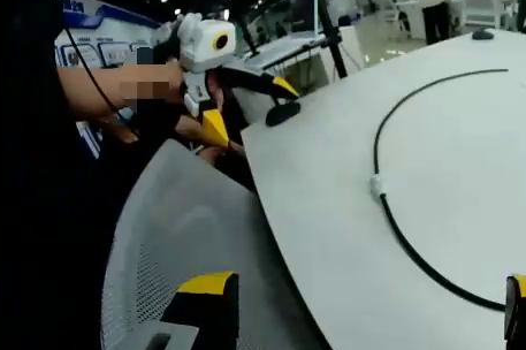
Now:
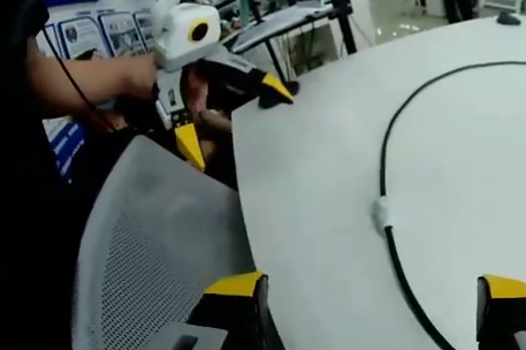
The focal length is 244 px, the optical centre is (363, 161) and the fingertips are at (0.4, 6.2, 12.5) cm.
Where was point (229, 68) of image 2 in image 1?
[243, 73]
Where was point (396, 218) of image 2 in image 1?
[388, 188]
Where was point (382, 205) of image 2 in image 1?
[376, 180]
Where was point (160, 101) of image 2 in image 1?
[189, 94]
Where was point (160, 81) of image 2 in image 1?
[188, 80]
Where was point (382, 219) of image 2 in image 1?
[377, 189]
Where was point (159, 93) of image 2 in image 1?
[187, 89]
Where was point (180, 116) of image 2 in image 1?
[206, 105]
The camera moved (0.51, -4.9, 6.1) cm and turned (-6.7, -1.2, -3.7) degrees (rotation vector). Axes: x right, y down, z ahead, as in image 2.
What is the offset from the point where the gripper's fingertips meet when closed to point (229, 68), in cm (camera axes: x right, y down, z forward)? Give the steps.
In image 1: (243, 73)
Lens distortion: too large to triangulate
Estimated depth ~ 24.0 cm
Right of the camera ~ -15.7 cm
Down from the camera ~ -10.9 cm
Offset = (right, down, depth) - fingertips = (-15.7, -10.9, 24.0) - (0.4, 6.2, 12.5) = (-16.1, -17.1, 11.5) cm
Is that point where the fingertips would close? no
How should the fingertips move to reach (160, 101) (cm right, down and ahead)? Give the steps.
In image 1: (189, 94)
Lens distortion: too large to triangulate
Estimated depth ~ 16.6 cm
Right of the camera ~ -19.2 cm
Down from the camera ~ -5.6 cm
Offset = (right, down, depth) - fingertips = (-19.2, -5.6, 16.6) - (0.4, 6.2, 12.5) = (-19.6, -11.8, 4.1) cm
Is that point where the fingertips would close? no
